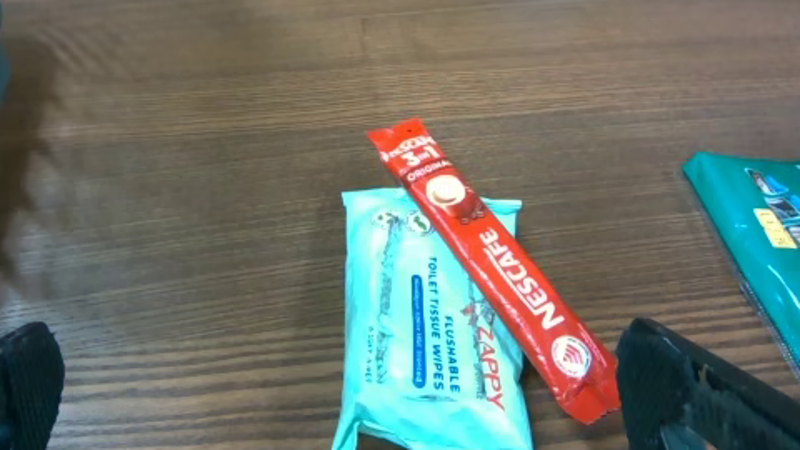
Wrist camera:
If you push the red stick packet at pixel [575, 364] toward the centre of the photo, on which side of it are you, right or left? Return JSON.
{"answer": "right"}
From the camera's view, is the claim 'the red stick packet at pixel [575, 364] is not right of the mint wipes packet at pixel [434, 399]' mistaken? Return JSON.
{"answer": "yes"}
